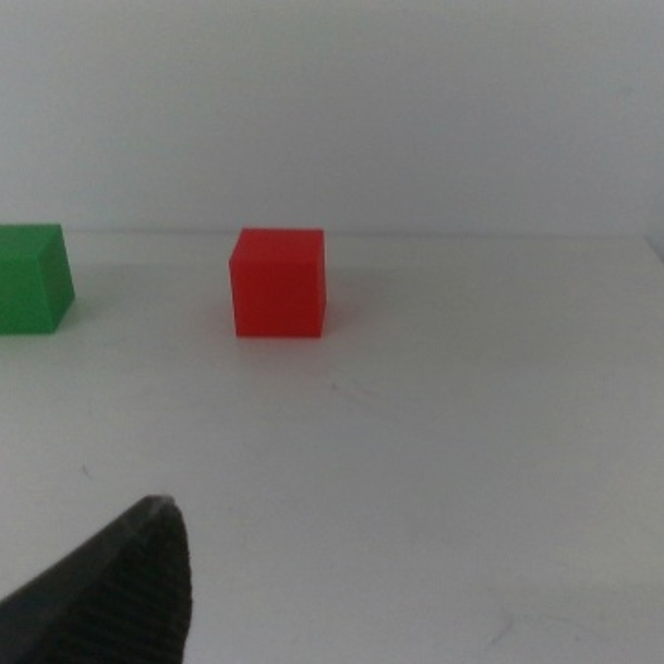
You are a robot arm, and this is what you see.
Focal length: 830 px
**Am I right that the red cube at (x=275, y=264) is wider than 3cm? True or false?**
True

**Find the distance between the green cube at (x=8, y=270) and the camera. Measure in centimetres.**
About 48.3cm.

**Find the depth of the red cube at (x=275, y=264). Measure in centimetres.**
Roughly 47.4cm from the viewpoint.

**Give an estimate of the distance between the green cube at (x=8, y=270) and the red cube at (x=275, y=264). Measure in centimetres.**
Looks like 15.5cm.

